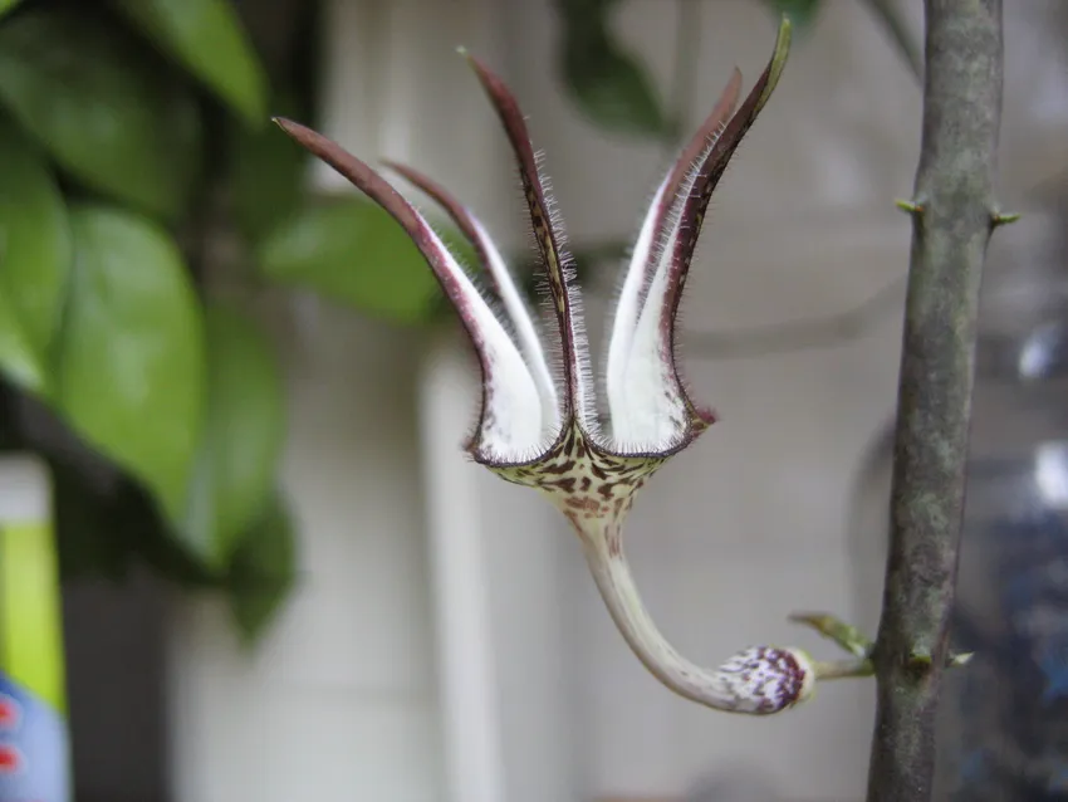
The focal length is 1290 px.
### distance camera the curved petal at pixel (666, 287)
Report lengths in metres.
0.093

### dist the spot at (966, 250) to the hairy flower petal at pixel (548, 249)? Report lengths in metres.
0.031

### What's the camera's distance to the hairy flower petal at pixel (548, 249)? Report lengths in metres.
0.090

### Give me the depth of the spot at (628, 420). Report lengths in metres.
0.097

